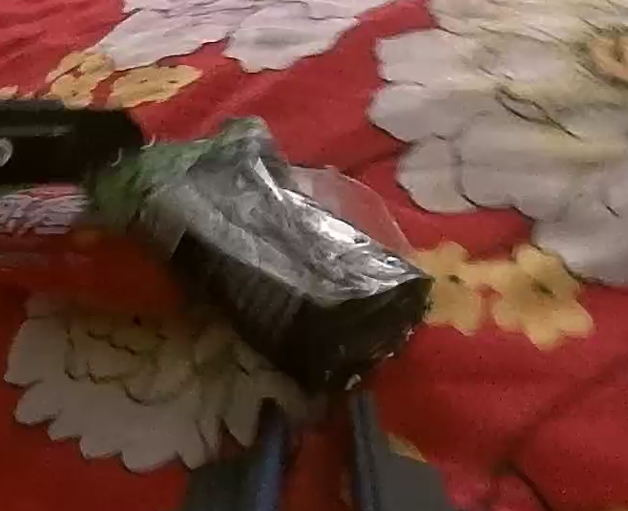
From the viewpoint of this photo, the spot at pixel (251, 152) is 5 in away.
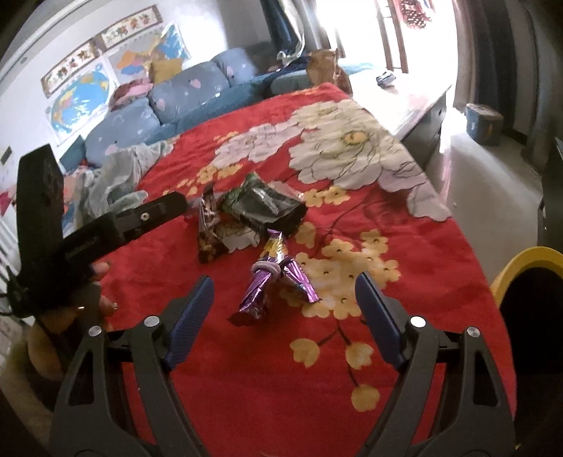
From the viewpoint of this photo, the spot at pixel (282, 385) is 4 in away.
